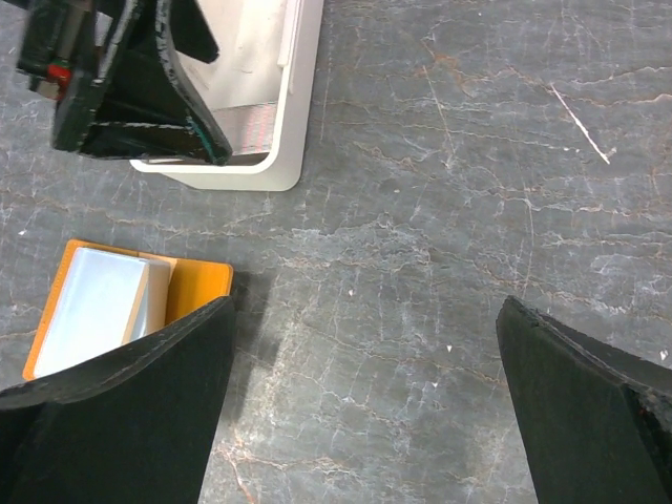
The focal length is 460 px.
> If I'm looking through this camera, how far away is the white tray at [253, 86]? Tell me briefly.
34.4 cm or so.
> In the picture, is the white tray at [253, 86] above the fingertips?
Yes.
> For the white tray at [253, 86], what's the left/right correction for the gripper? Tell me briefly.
Just about 8.7 cm to the left.
